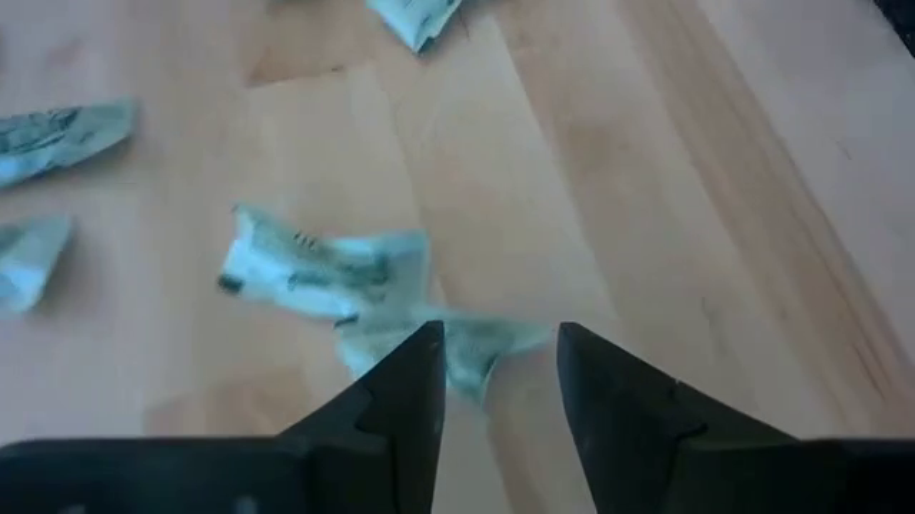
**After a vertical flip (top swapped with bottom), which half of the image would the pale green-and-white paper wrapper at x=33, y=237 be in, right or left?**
left

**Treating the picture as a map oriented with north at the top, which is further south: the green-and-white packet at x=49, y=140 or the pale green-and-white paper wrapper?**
the pale green-and-white paper wrapper

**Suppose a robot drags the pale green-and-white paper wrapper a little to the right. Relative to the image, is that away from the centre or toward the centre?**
toward the centre

